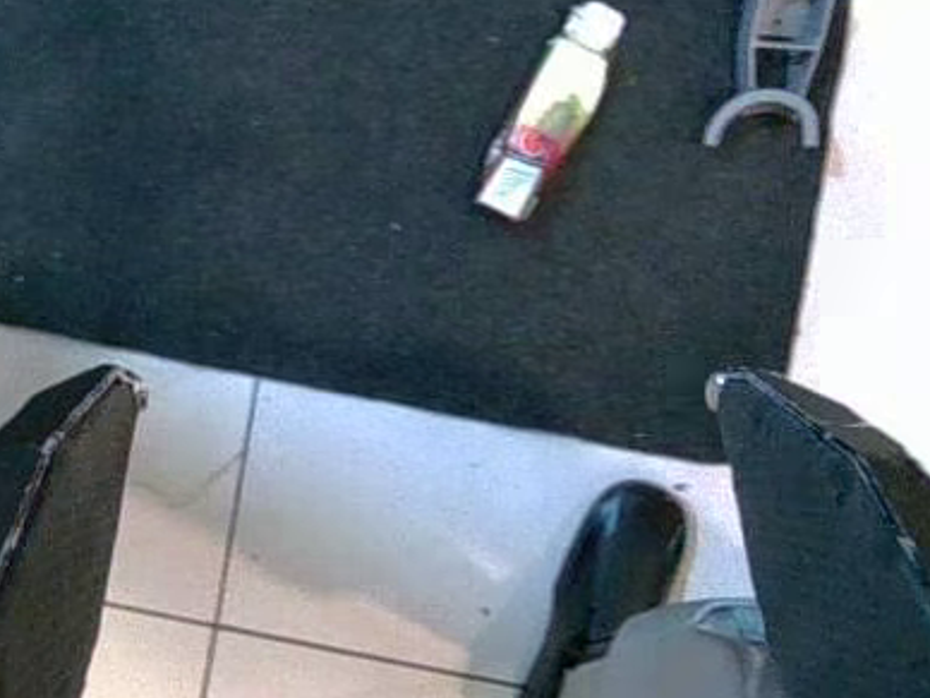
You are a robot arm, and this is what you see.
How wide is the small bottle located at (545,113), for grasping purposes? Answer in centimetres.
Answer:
around 4.6 cm
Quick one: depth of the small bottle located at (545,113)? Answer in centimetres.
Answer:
around 64.4 cm
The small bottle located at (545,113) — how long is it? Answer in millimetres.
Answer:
around 156 mm
